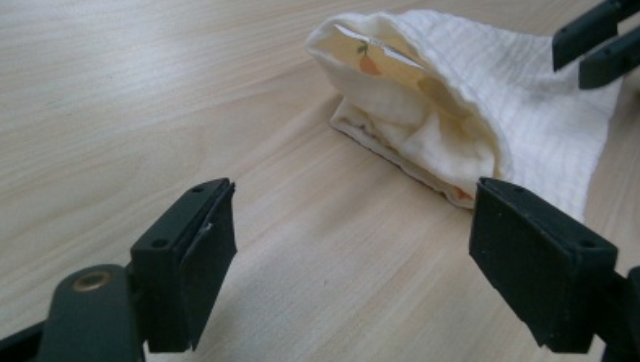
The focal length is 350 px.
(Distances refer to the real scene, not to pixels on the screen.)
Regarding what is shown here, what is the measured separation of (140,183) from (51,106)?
61mm

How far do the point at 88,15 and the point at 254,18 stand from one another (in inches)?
3.88

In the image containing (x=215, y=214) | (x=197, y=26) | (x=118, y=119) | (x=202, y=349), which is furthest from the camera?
(x=197, y=26)

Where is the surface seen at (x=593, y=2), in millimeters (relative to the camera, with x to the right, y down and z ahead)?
(315, -205, 404)

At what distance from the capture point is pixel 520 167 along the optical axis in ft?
0.65

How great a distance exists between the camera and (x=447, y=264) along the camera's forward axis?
15.4cm

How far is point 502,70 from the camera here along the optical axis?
252mm

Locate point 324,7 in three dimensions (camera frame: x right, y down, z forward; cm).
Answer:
(0.4, -13.2, 26.8)

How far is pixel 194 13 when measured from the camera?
0.746 ft

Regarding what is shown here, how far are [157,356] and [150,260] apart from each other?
0.07 m

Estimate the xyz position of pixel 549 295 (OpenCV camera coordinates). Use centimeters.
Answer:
(4.6, 2.3, 7.1)

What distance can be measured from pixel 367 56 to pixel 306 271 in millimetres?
95

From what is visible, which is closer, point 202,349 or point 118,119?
point 202,349

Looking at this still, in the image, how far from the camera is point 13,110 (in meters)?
0.16

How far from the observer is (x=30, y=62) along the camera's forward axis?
0.569 ft

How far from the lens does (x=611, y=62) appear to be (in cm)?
18.5

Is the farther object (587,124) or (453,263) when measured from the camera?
(587,124)

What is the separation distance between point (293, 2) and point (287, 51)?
0.06 m

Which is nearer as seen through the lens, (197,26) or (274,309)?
(274,309)

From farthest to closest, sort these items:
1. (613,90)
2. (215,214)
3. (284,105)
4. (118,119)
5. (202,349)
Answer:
1. (613,90)
2. (284,105)
3. (118,119)
4. (202,349)
5. (215,214)

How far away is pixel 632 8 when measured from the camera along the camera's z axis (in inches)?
8.22

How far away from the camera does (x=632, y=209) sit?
0.20 meters

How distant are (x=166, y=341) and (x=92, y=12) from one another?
0.22 metres
